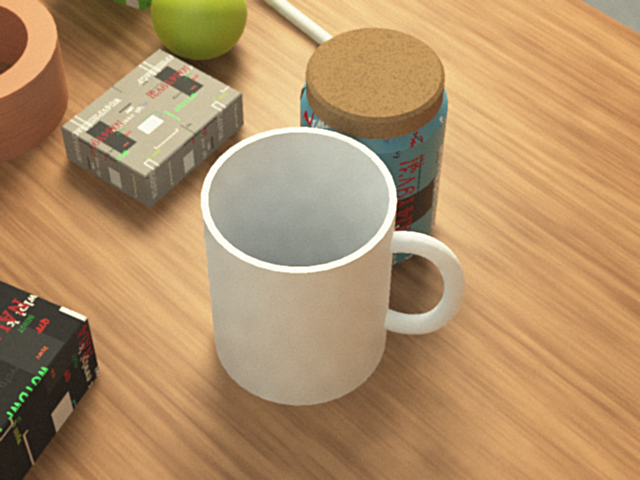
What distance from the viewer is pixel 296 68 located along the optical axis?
31.60 inches

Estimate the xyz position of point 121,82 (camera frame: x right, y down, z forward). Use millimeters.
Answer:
(-117, -93, 754)

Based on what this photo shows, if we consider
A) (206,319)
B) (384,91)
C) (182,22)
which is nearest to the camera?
(384,91)

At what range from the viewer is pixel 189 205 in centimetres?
72.8

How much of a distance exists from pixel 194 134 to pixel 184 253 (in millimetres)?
71

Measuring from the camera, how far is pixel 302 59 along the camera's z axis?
808mm

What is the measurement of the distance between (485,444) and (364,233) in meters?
0.121

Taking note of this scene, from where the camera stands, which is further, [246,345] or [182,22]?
[182,22]

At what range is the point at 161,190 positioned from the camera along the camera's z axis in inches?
28.61

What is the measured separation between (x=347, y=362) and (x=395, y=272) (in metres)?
0.088

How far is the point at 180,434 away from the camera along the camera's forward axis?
2.070 ft

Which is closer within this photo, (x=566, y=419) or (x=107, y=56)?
(x=566, y=419)

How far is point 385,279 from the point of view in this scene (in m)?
0.607

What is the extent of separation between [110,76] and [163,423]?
0.258 m

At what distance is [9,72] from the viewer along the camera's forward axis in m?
0.728

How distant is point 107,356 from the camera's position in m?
0.661

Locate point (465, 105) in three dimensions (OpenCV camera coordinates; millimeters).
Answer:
(89, -82, 782)

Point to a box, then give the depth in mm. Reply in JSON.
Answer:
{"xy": [153, 127], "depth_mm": 730}
